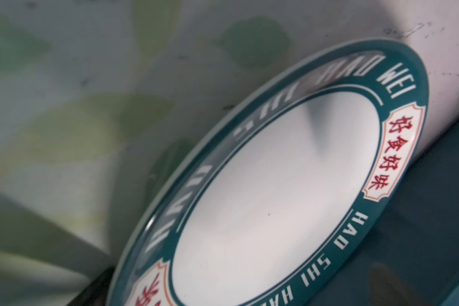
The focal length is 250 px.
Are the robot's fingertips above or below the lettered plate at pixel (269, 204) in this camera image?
below
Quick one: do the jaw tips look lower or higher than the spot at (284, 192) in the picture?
lower
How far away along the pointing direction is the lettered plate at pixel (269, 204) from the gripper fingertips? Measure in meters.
0.033
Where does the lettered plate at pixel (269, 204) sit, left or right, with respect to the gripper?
right
